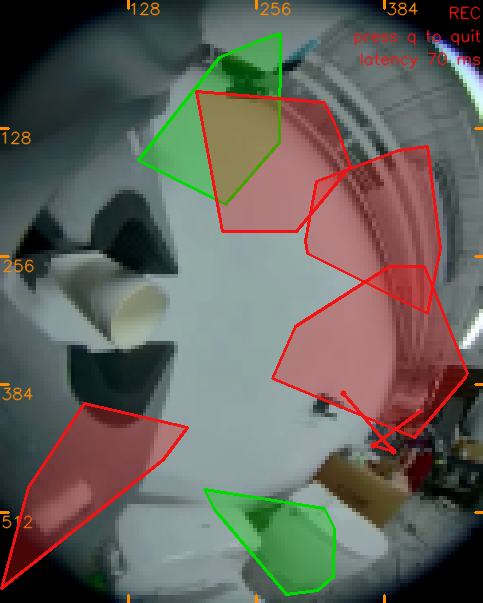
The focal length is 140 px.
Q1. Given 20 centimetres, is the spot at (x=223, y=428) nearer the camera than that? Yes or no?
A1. No

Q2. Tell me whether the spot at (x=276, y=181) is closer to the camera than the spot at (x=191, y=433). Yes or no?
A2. No

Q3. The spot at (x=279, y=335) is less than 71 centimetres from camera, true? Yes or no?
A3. Yes

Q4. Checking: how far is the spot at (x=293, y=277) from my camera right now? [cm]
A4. 44.2 centimetres

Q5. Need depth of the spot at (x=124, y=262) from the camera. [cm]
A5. 8.7 centimetres

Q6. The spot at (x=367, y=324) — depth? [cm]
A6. 75.3 centimetres

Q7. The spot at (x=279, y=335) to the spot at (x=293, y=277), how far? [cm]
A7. 19.1 centimetres

